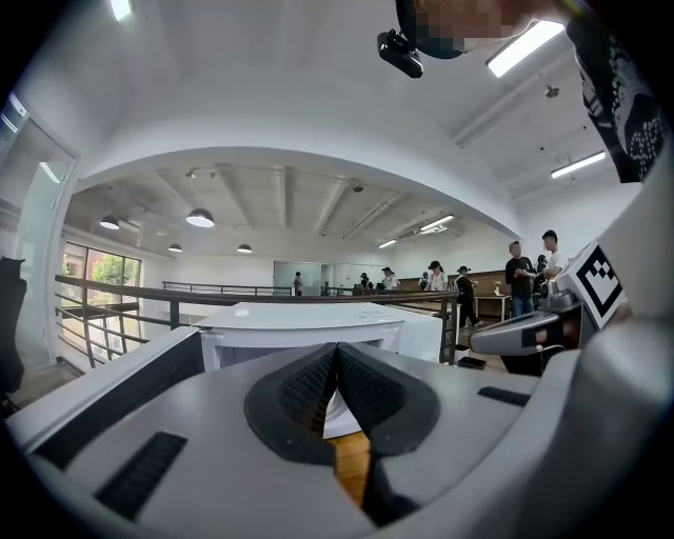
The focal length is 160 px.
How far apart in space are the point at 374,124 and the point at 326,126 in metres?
0.63

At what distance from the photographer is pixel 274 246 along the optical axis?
16.219ft

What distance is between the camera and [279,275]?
16.029 ft

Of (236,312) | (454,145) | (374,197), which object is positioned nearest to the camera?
(236,312)

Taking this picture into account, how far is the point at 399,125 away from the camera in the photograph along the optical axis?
1.56m

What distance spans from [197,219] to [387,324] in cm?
321.2

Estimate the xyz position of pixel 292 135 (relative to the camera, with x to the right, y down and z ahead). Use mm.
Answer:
(-372, -1150, 1107)

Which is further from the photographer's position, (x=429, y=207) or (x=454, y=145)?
(x=429, y=207)

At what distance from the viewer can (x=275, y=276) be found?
4846 millimetres

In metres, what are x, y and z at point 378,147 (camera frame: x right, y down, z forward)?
(0.439, -1.237, 1.368)

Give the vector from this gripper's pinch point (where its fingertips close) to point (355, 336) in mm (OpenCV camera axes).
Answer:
(24, 57, 135)

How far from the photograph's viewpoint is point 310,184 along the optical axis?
11.542 ft

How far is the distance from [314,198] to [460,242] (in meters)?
4.62

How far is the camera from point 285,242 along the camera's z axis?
16.589 feet

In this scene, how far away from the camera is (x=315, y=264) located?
521.3cm

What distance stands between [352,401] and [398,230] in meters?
5.44

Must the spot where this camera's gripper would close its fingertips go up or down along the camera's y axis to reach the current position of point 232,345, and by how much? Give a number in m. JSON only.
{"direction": "down", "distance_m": 0.056}

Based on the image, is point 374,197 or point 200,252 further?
point 200,252

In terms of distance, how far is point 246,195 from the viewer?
3629 mm

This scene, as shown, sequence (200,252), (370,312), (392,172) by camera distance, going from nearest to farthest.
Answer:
1. (370,312)
2. (392,172)
3. (200,252)

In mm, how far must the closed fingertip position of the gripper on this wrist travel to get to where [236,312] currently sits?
276

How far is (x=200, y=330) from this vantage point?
169mm

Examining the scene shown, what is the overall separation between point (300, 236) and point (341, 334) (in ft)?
17.17

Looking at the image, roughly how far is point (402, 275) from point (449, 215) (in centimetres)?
234.9

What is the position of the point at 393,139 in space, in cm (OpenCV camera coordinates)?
(66.1, -148.2, 146.7)

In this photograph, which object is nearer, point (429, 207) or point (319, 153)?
point (319, 153)

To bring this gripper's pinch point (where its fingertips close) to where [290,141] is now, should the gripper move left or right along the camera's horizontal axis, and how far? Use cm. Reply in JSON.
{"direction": "left", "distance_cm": 38.6}
